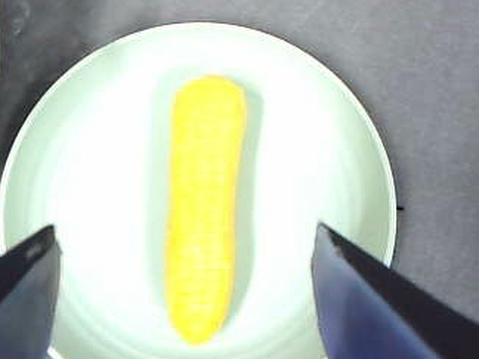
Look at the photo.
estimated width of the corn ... 31 millimeters
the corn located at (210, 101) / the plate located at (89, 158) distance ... 79 millimeters
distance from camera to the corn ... 336 millimeters
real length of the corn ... 132 millimeters
